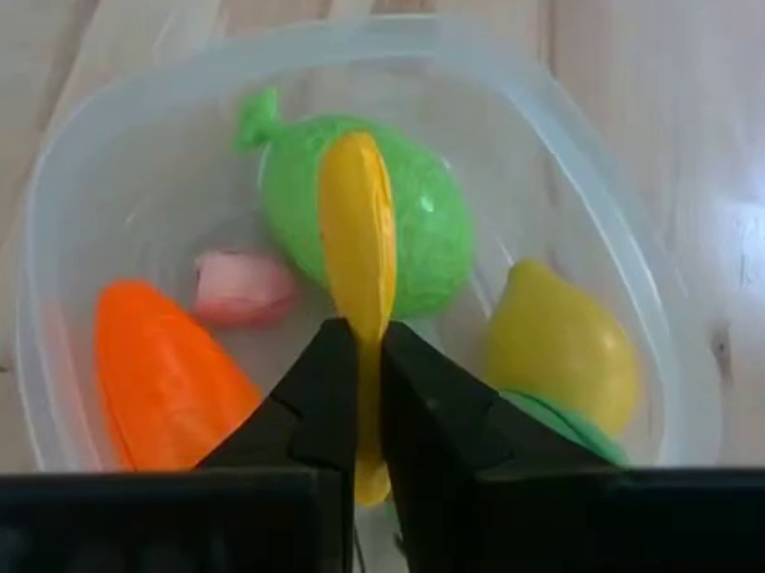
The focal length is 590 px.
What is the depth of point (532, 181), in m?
0.21
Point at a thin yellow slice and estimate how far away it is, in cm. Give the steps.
Position in the image: (358, 230)
Edges: (348, 133), (382, 502)
Size in the image = sqrt((382 - 348)^2 + (502 - 133)^2) = 371 px
True size: about 6.5 cm
Distance = focal length * true size / size in the image = 590 * 6.5 / 371 = 10.3 cm
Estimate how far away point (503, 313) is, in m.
0.18
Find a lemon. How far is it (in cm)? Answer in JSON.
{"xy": [561, 349], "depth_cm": 16.4}
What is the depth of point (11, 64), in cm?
20.7
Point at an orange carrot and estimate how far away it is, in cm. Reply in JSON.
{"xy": [167, 375], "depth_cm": 14.2}
